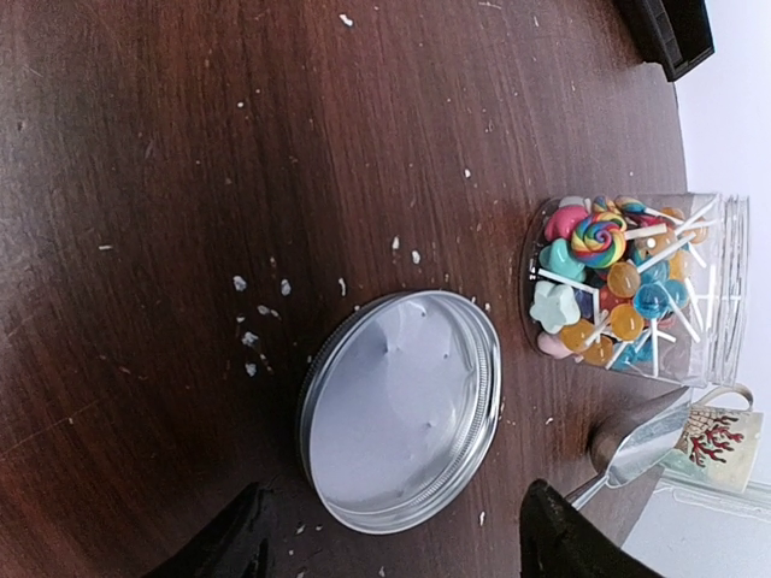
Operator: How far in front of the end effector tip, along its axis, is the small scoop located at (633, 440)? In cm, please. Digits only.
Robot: 11
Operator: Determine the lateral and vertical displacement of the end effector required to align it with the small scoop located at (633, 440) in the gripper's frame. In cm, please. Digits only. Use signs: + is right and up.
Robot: 17, -11
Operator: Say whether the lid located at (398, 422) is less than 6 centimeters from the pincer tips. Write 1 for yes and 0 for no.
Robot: 1
